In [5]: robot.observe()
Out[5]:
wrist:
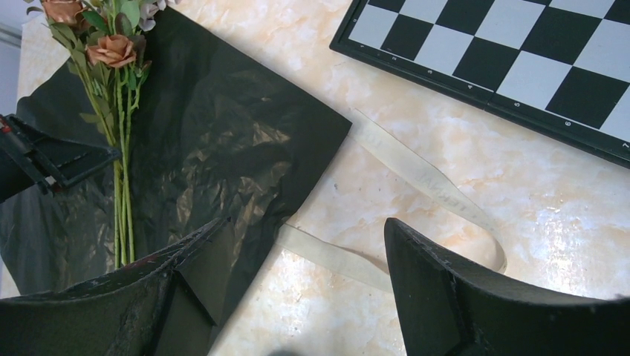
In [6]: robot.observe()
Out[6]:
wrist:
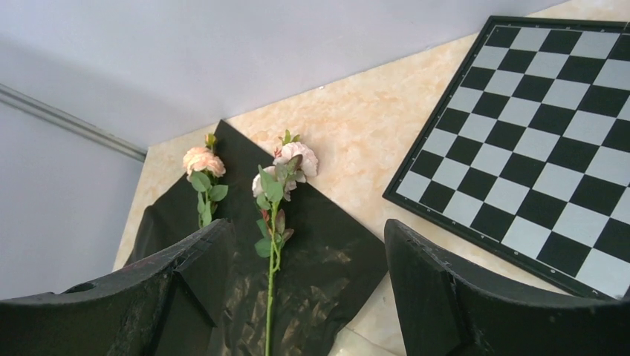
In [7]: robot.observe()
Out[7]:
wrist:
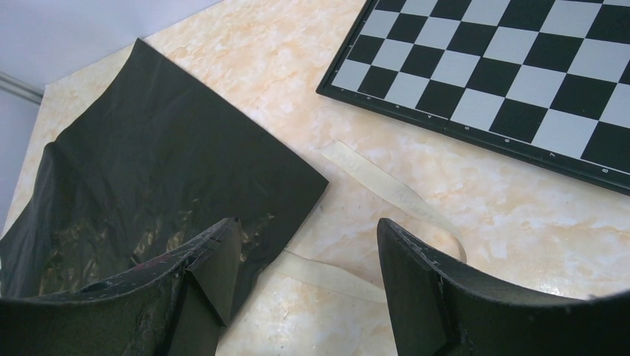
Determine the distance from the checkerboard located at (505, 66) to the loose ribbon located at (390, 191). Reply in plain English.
Just about 16.0 cm.
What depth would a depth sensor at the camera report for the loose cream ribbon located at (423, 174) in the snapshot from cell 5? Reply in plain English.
Close to 28.7 cm.
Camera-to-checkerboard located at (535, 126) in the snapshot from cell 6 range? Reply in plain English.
I'd estimate 38.5 cm.
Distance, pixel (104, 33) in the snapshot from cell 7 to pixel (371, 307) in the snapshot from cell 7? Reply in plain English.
approx 70.6 cm
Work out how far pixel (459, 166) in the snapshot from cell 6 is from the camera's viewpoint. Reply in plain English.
Close to 41.7 cm.
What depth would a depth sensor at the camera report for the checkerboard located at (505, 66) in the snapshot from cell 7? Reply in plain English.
Maybe 30.0 cm.
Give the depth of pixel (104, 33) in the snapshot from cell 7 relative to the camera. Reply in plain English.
Estimated at 62.9 cm.
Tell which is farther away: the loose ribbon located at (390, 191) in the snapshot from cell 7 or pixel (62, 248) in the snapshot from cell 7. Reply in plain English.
The more distant is pixel (62, 248) in the snapshot from cell 7.
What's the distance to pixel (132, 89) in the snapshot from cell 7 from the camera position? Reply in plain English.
Its depth is about 59.9 cm.
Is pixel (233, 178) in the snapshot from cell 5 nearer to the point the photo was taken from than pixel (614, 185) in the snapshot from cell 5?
no
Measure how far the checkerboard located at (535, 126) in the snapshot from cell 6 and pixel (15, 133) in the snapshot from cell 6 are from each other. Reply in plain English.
It comes to 102.4 cm.
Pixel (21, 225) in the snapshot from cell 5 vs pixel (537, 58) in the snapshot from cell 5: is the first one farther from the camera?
yes
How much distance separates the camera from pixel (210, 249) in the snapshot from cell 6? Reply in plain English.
Estimated at 11.5 cm.
